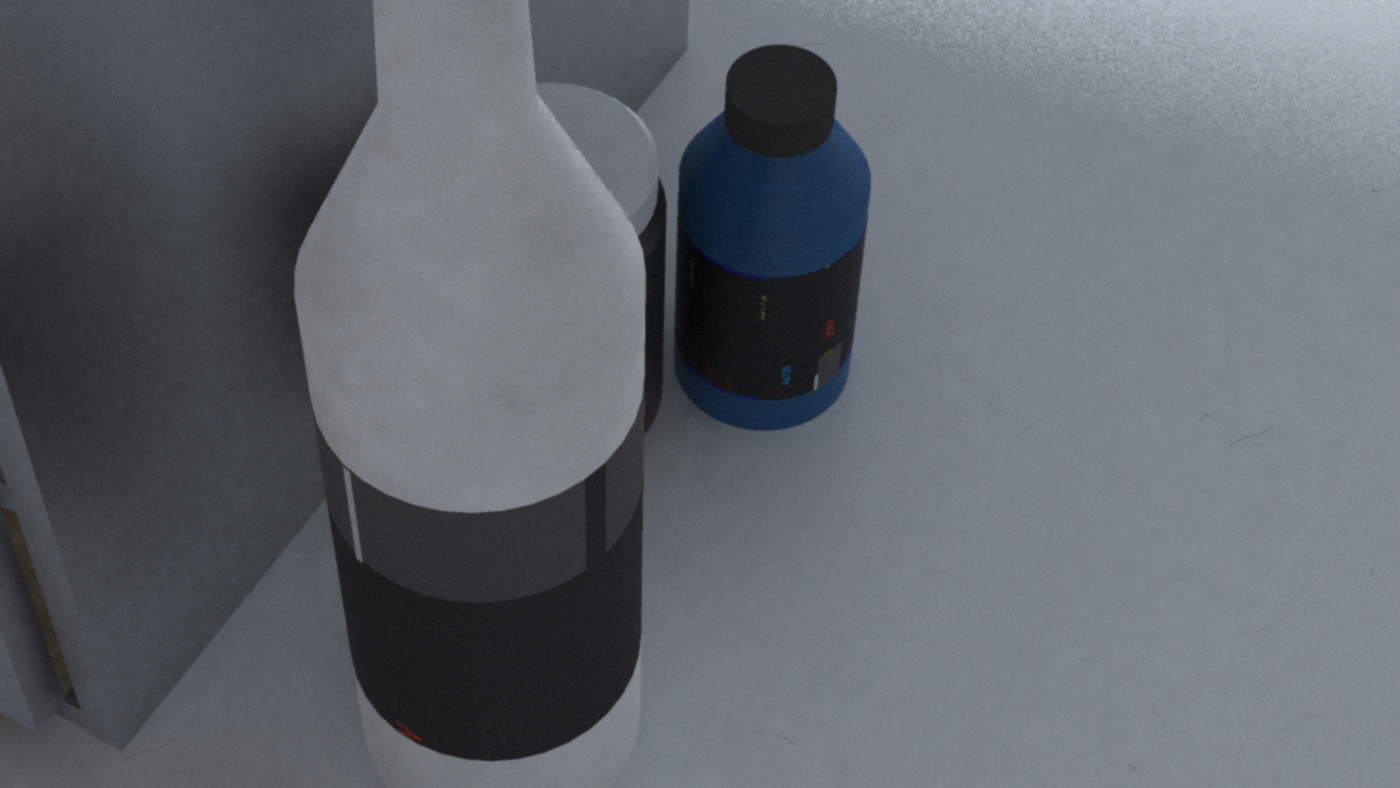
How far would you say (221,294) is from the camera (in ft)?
2.065

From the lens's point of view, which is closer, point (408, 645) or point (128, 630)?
point (408, 645)

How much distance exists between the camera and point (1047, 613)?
2.365ft

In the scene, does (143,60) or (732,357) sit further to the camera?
(732,357)

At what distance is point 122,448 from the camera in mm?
616

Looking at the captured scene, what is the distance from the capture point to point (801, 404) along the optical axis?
751 mm

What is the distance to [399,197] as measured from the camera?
50.6 cm

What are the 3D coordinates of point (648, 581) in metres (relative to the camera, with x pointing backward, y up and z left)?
(-0.724, -0.054, 0.015)

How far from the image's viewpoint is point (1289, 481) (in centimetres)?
75.1

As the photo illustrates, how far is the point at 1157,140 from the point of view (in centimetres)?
83.5

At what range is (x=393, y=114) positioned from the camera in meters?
0.495

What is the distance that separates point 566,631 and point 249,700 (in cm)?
13.4

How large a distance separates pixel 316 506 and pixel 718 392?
12.2 cm

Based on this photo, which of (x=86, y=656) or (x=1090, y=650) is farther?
(x=1090, y=650)

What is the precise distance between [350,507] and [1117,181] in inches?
13.45

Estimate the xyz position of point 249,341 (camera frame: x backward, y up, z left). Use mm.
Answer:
(-654, 14, 116)

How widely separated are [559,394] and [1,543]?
0.169 m

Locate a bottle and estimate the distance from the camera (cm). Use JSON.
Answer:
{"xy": [770, 246], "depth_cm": 69.2}
